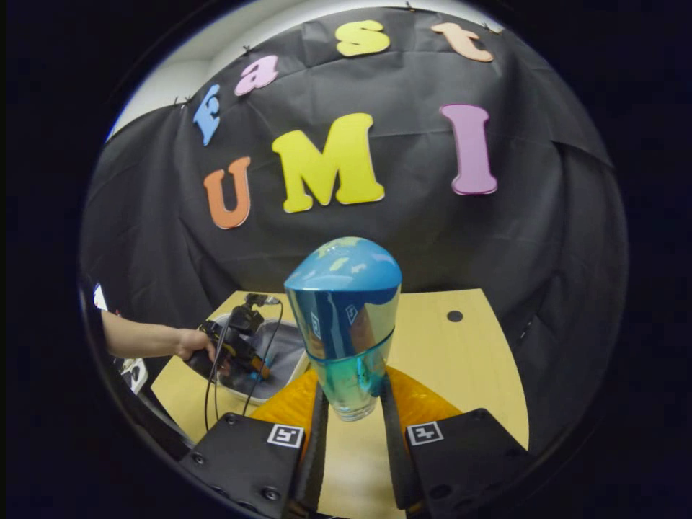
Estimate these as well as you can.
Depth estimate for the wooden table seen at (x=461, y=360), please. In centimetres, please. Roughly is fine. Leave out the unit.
46

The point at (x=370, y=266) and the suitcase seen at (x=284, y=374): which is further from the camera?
suitcase seen at (x=284, y=374)

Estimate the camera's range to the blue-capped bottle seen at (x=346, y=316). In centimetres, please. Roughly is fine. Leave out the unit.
7

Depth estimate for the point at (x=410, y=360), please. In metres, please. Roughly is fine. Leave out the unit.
0.51

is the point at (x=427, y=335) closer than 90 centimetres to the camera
yes

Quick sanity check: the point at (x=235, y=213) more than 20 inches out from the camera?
yes

